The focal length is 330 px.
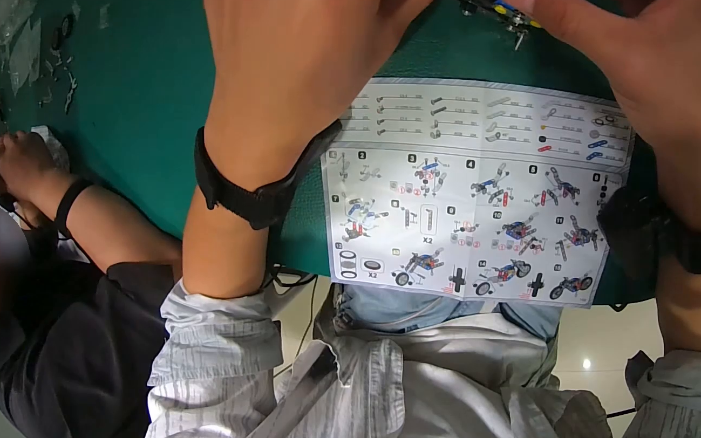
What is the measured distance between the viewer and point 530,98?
18.3cm

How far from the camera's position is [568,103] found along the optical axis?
174mm

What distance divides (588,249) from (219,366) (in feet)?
1.025

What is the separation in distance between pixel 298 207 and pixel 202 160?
0.360 feet

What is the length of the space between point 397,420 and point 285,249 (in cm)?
18.3

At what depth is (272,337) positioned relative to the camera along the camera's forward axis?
1.021 feet

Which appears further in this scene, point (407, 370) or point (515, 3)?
point (407, 370)

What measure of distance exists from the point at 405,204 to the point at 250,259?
0.127 meters

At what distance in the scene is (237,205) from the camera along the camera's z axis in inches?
7.00

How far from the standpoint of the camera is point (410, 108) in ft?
0.701

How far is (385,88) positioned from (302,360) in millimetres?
258

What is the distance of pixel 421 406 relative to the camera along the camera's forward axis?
10.66 inches

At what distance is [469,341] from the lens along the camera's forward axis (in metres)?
0.373

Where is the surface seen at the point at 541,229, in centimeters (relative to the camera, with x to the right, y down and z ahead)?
(13.8, 0.7, 21.3)

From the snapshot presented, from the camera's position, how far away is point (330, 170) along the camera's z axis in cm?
25.2

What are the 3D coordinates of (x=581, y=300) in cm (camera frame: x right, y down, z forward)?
(19.2, 6.9, 22.4)

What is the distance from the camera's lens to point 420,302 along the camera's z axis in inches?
15.51

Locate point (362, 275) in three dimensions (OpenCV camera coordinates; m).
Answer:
(0.010, 0.048, 0.282)

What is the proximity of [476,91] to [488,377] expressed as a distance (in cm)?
34.4
